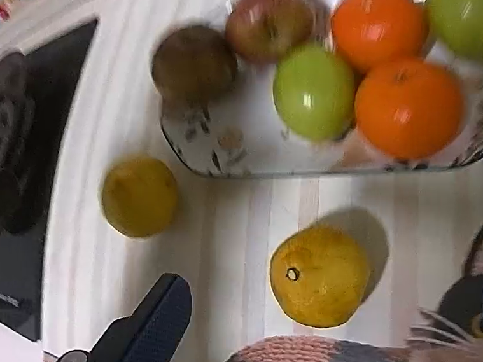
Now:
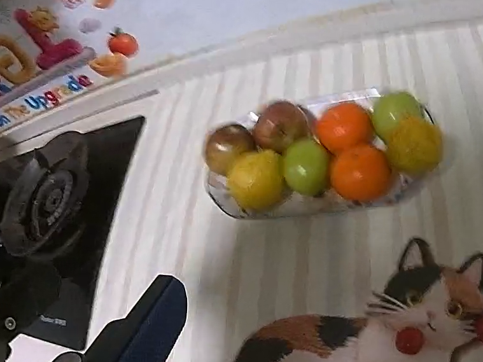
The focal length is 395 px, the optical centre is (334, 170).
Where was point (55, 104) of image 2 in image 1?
[5, 18]
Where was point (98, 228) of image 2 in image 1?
[42, 176]
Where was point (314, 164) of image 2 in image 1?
[328, 89]
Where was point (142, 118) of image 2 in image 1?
[96, 21]
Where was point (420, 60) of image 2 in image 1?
out of view
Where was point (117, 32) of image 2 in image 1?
out of view
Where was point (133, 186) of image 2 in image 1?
[80, 115]
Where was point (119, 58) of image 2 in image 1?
out of view
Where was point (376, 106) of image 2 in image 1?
out of view
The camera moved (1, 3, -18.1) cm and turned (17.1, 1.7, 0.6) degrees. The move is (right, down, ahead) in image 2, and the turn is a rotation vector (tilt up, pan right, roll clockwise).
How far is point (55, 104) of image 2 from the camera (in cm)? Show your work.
Match in image 1: (5, 18)
Lens distortion: too large to triangulate
Depth ~ 70.2 cm
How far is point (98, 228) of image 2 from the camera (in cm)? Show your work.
Match in image 1: (42, 176)
Lens distortion: too large to triangulate
Depth ~ 51.8 cm
